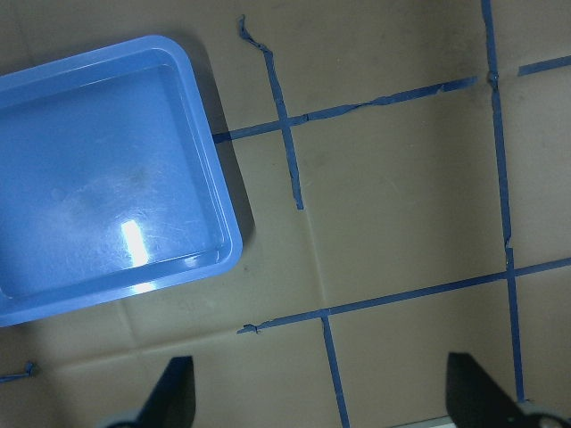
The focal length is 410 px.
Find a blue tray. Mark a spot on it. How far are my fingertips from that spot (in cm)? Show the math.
Where the fingertips would meet: at (317, 363), depth ≈ 16.0 cm
Blue tray: at (116, 207), depth ≈ 48.6 cm
Ahead = object depth - fingertip depth = 48.6 - 16.0 = 32.6 cm
Right of the fingertips ≈ -21.2 cm
Down from the fingertips ≈ -6.6 cm
Total distance = sqrt(ahead^2 + right^2 + down^2) = sqrt(32.6^2 + (-21.2)^2 + (-6.6)^2) = 39.4 cm
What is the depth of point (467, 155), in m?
0.48
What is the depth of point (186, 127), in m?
0.47
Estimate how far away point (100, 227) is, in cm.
49.2
